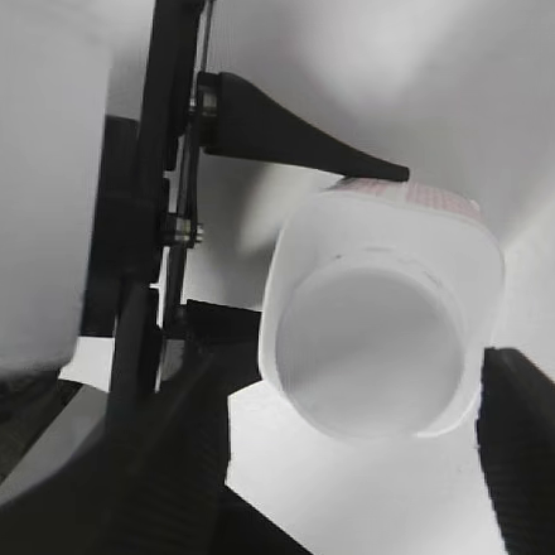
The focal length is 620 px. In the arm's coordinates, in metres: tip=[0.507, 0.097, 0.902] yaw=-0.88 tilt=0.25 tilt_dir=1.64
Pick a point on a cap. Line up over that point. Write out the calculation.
Cap: at (376, 348)
Where the gripper would land: (357, 390)
Error right in the picture: about 0.003 m
Error up in the picture: about 0.009 m
Picture right, in the arm's axes = (cos(yaw), sin(yaw)) = (cos(-0.88), sin(-0.88)) = (0.637, -0.771)
Picture up, in the arm's axes = (-sin(yaw), cos(yaw)) = (0.771, 0.637)
Move = error right * picture right + error up * picture up = 0.003 * (0.637, -0.771) + 0.009 * (0.771, 0.637) = (0.009, 0.003) m
Goal = tip + move = (0.507, 0.097) + (0.009, 0.003) = (0.516, 0.100) m
Length of the move = sqrt(0.009^2 + 0.003^2) = 0.009 m
Lined up before moving (within 0.02 m)? 0.009 < 0.02, so yes
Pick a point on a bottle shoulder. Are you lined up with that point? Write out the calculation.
Bottle shoulder: at (458, 252)
Where the gripper would land: (357, 390)
Error right in the picture: about 0.018 m
Error up in the picture: about 0.022 m
Picture right, in the arm's axes = (cos(yaw), sin(yaw)) = (cos(-0.88), sin(-0.88)) = (0.637, -0.771)
Picture up, in the arm's axes = (-sin(yaw), cos(yaw)) = (0.771, 0.637)
Move = error right * picture right + error up * picture up = 0.018 * (0.637, -0.771) + 0.022 * (0.771, 0.637) = (0.028, 0.000) m
Goal = tip + move = (0.507, 0.097) + (0.028, 0.000) = (0.535, 0.097) m
Length of the move = sqrt(0.028^2 + 0.000^2) = 0.028 m
Lined up (within 0.02 m)? 0.028 >= 0.02, so no
